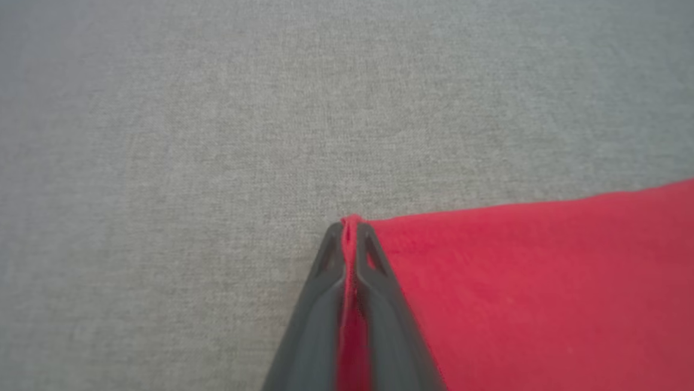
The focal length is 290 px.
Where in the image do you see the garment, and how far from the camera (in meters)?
(572, 281), 0.089 meters

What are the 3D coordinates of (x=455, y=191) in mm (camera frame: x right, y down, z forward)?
(40, -1, 106)

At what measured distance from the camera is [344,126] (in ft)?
0.397

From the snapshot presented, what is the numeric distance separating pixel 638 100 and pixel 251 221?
0.173 metres

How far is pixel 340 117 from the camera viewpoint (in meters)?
0.123

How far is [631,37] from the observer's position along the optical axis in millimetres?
144

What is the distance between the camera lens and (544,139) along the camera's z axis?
114 millimetres

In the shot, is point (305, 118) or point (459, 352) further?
point (305, 118)

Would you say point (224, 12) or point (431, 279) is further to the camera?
point (224, 12)

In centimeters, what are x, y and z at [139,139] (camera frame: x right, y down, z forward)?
(-8.7, -2.4, 12.4)

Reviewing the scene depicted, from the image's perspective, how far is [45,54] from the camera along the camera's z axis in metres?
0.156

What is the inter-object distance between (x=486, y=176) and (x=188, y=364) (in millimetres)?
116

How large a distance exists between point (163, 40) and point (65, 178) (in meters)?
0.085

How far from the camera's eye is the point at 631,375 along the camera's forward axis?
77 mm

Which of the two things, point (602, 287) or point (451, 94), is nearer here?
point (602, 287)

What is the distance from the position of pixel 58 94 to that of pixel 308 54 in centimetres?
12.3

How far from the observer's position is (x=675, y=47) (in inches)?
5.52

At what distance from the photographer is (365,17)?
154 millimetres
